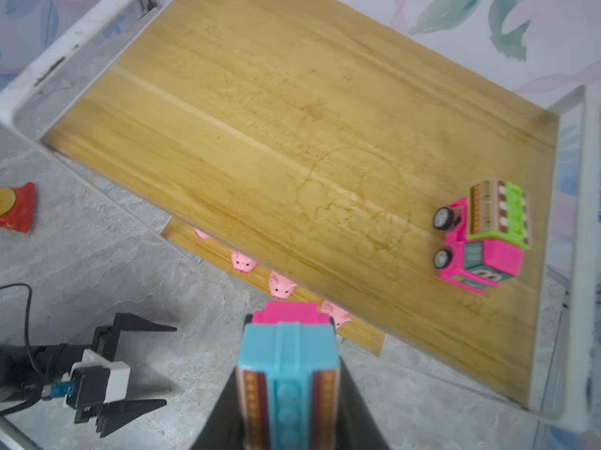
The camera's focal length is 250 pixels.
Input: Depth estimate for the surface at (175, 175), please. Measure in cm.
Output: 13.7
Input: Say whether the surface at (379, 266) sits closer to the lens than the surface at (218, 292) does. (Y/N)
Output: Y
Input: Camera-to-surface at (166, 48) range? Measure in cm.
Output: 15.9
